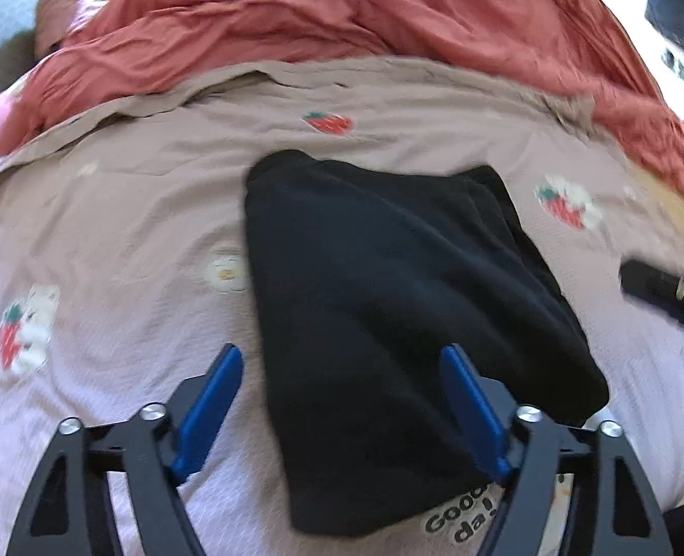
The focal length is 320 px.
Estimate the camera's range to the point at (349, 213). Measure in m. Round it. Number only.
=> 0.19
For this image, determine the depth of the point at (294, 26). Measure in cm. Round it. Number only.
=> 40
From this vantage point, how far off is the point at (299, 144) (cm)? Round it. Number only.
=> 31
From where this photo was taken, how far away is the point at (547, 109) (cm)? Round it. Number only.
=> 45
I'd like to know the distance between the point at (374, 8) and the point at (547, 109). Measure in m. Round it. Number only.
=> 0.37
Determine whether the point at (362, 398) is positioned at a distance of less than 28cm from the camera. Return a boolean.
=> true
